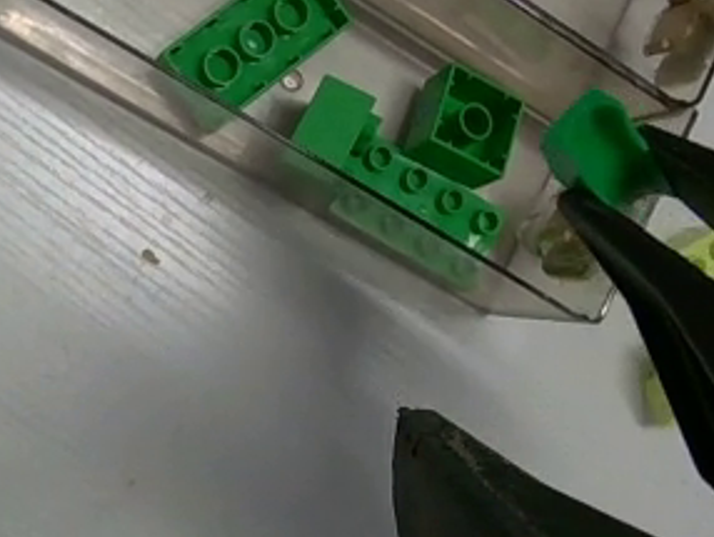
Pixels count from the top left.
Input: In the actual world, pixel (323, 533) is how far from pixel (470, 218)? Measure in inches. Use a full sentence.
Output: A straight line from pixel (323, 533) to pixel (470, 218) would be 5.1 inches long.
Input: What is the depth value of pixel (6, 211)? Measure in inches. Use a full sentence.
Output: The distance from the camera to pixel (6, 211) is 12.5 inches.
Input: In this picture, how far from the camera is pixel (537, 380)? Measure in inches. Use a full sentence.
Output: Pixel (537, 380) has a depth from the camera of 15.7 inches.
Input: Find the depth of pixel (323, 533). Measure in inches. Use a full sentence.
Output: Measured from the camera, pixel (323, 533) is 14.2 inches away.
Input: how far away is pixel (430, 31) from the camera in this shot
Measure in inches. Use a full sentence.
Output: The z-distance from the camera to pixel (430, 31) is 14.6 inches.
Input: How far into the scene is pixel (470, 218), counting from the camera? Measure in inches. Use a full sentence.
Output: Pixel (470, 218) appears at a camera distance of 14.8 inches.
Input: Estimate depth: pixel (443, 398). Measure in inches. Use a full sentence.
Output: The z-distance from the camera to pixel (443, 398) is 15.1 inches.
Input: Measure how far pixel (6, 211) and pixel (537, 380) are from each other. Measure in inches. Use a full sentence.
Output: Measured point to point, pixel (6, 211) and pixel (537, 380) are 8.4 inches apart.
